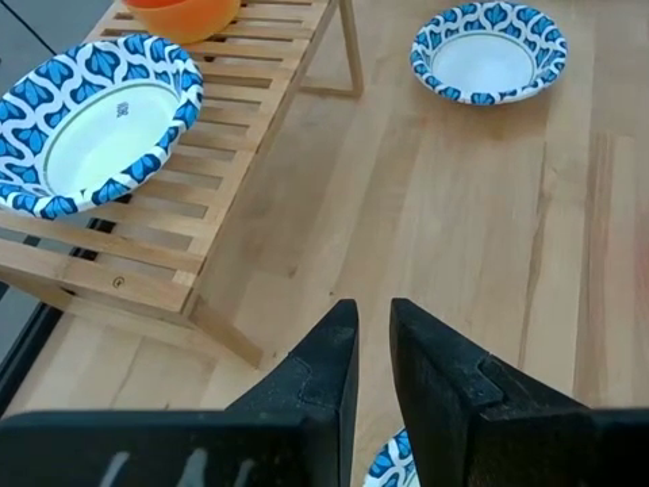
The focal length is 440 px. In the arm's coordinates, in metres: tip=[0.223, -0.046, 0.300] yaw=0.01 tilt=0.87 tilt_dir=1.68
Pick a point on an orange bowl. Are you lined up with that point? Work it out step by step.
Orange bowl: at (184, 20)
Spot straight below the gripper: (392, 440)
Offset right in the picture: about -0.164 m
Offset up in the picture: about 0.337 m
Picture right, in the arm's axes = (cos(yaw), sin(yaw)) = (cos(0.01), sin(0.01)) = (1.000, 0.010)
Picture up, in the arm's axes = (-sin(yaw), cos(yaw)) = (-0.010, 1.000)
Move = offset right * picture right + offset up * picture up = -0.164 * (1.000, 0.010) + 0.337 * (-0.010, 1.000) = (-0.167, 0.335) m
New position = tip + move = (0.223, -0.046) + (-0.167, 0.335) = (0.056, 0.289) m
Distance to move = sqrt((-0.167)^2 + 0.335^2) = 0.374 m
Lined up (within 0.02 m)? 0.374 >= 0.02, so no
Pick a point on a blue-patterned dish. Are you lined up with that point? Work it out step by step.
Blue-patterned dish: at (87, 122)
Spot straight below the gripper: (392, 440)
Offset right in the picture: about -0.256 m
Offset up in the picture: about 0.256 m
Picture right, in the arm's axes = (cos(yaw), sin(yaw)) = (cos(0.01), sin(0.01)) = (1.000, 0.010)
Picture up, in the arm's axes = (-sin(yaw), cos(yaw)) = (-0.010, 1.000)
Move = offset right * picture right + offset up * picture up = -0.256 * (1.000, 0.010) + 0.256 * (-0.010, 1.000) = (-0.259, 0.253) m
New position = tip + move = (0.223, -0.046) + (-0.259, 0.253) = (-0.036, 0.207) m
Distance to move = sqrt((-0.259)^2 + 0.253^2) = 0.362 m
Lined up (within 0.02 m)? 0.362 >= 0.02, so no
